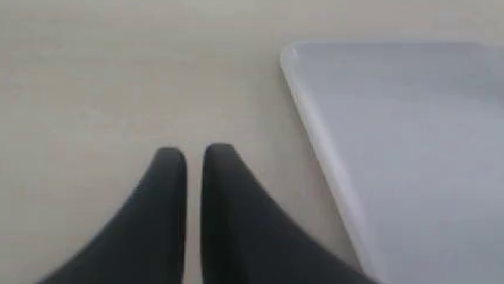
Is the gripper going to be short of the white tray at (441, 144) even after moving 10 cm in the direction it points? True or false?
Answer: True.
how far sideways is the white tray at (441, 144) from the tool tip
Answer: 16.8 cm to the right.
